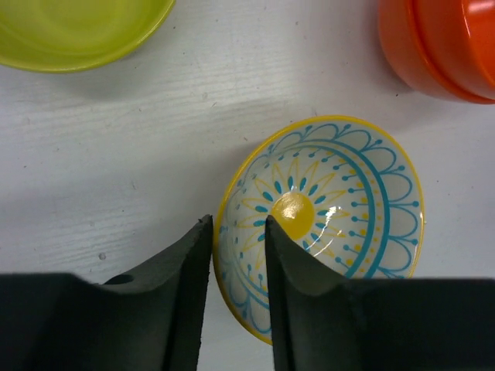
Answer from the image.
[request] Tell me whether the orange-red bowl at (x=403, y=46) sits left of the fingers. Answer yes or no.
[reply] no
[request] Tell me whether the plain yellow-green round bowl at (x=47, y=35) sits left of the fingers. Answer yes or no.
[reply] yes
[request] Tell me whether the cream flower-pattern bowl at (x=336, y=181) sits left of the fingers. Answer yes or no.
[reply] no
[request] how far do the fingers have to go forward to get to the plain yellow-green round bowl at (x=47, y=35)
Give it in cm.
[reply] 7.6 centimeters
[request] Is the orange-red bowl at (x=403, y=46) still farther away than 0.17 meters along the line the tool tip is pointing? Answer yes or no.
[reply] no
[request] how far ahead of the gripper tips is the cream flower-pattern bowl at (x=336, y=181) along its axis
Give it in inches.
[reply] 1.9 inches
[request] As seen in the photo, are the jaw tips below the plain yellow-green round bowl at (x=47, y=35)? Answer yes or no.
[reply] yes
